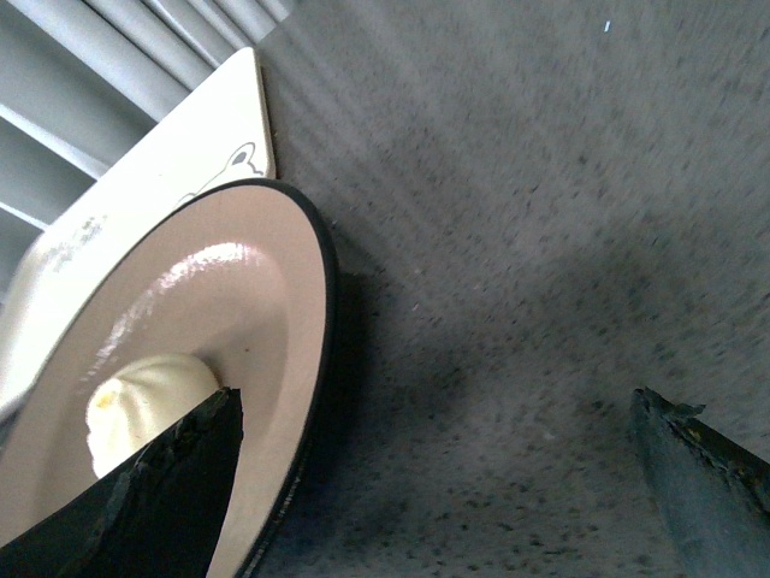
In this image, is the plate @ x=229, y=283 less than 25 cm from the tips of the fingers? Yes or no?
Yes.
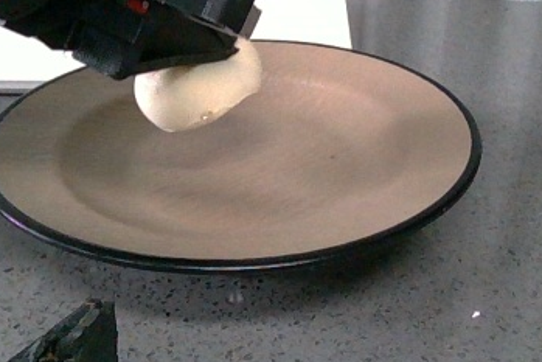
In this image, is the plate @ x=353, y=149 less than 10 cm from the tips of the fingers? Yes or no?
No.
